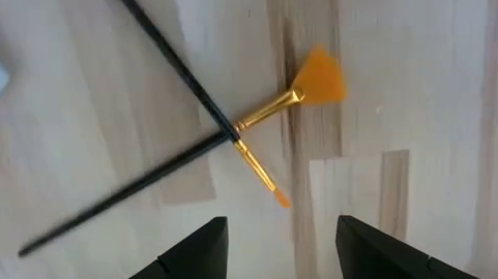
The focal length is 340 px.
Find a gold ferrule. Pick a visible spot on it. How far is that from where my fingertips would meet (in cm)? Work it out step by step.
Where the fingertips would meet: at (291, 234), depth ≈ 10.9 cm
Gold ferrule: at (291, 97), depth ≈ 13.5 cm
Ahead = object depth - fingertip depth = 13.5 - 10.9 = 2.6 cm
Right of the fingertips ≈ 0.3 cm
Down from the fingertips ≈ -5.0 cm
Distance = √(ahead² + right² + down²) = √(2.6² + 0.3² + (-5.0)²) = 5.6 cm
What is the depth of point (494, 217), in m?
0.15
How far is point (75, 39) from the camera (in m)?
0.13
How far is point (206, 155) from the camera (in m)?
0.15
